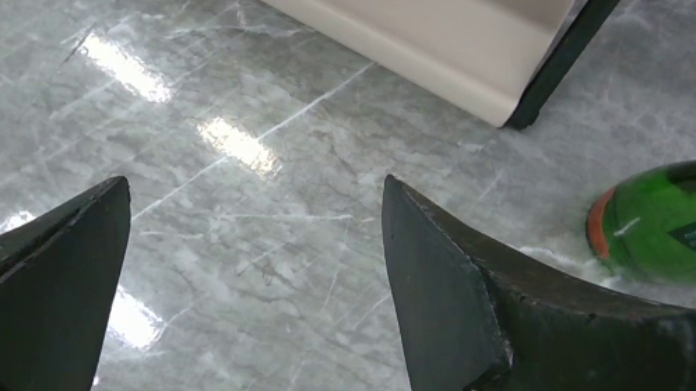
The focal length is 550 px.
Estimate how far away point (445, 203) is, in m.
0.383
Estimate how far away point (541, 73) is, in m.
0.359
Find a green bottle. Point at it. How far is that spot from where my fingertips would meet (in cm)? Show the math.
Where the fingertips would meet: pixel (251, 192), depth ~ 14.9 cm
Green bottle: pixel (647, 225), depth ~ 29.6 cm
Forward = object depth - fingertip depth = 29.6 - 14.9 = 14.7 cm
Right of the fingertips ~ 21.0 cm
Down from the fingertips ~ 3.7 cm
Distance = sqrt(forward**2 + right**2 + down**2) = sqrt(14.7**2 + 21.0**2 + 3.7**2) = 25.9 cm
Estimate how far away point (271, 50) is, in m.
0.428
